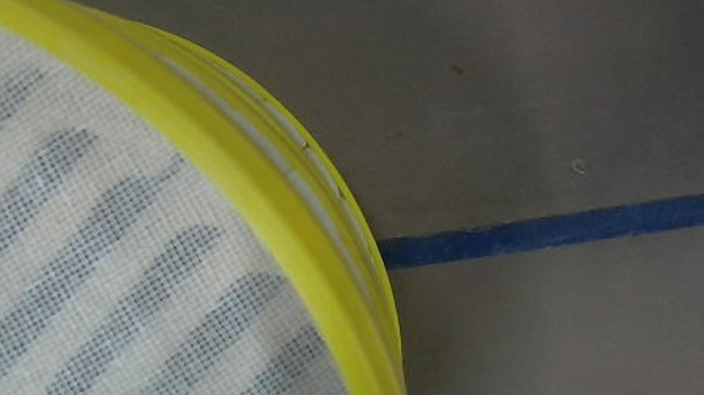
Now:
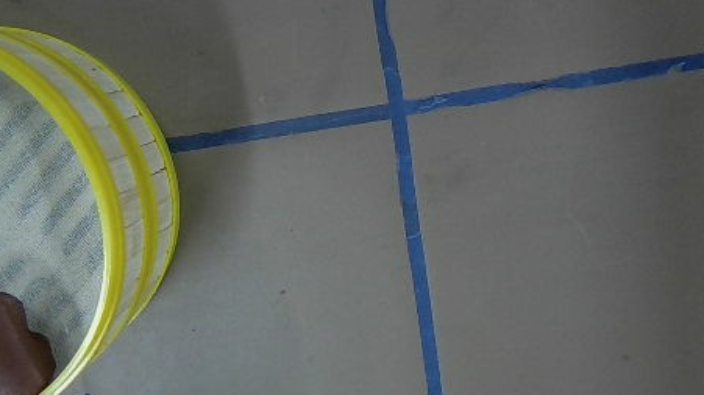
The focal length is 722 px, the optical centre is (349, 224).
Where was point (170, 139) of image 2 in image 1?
[386, 243]
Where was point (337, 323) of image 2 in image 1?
out of view
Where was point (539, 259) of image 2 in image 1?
out of view
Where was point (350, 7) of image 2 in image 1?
out of view
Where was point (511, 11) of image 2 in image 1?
out of view
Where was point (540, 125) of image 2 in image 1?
out of view
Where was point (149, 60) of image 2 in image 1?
[351, 84]
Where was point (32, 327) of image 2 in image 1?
out of view
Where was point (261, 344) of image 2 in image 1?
out of view
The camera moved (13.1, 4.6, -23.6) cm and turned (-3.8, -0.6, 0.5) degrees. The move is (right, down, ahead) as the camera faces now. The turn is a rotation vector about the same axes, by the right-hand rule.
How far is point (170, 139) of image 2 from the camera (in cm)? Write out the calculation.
In image 1: (386, 243)
Lens distortion: small
Without the rotation = (386, 243) rotated by (3.8, 0.6, -0.5) degrees = (394, 195)
Shift in x = 394 − 170 = 224 px
Pixels from centre = 394 − 349 = 45 px
Depth = (focal length × move right − pixels from centre × move ahead) / shift = (722 × 13.1 − 45 × (-23.6)) / 224 = (9458.2 − (-1062)) / 224 = 10520.2 / 224 = 47.0 cm
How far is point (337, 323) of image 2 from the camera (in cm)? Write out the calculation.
In image 1: out of view, so can't triangulate
Depth by eye ≈ 49.4 cm
